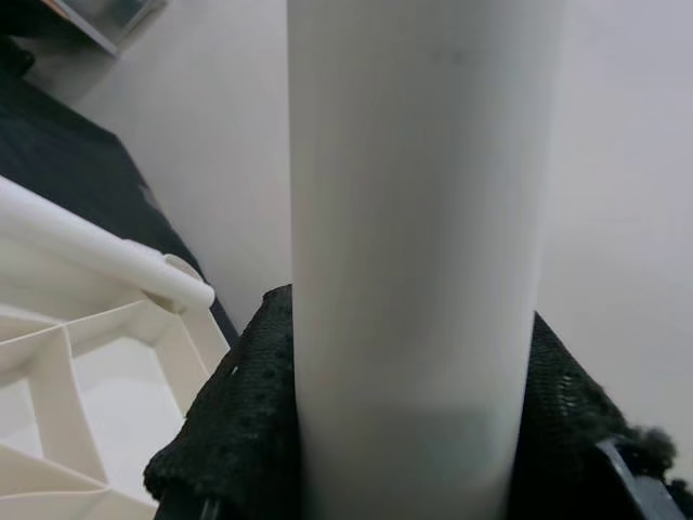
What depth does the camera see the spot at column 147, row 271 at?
About 321 mm
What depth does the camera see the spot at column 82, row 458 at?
About 207 mm
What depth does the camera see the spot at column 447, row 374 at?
About 53 mm
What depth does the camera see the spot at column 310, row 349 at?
About 57 mm
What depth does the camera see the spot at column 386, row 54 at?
About 54 mm
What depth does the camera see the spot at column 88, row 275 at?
About 288 mm
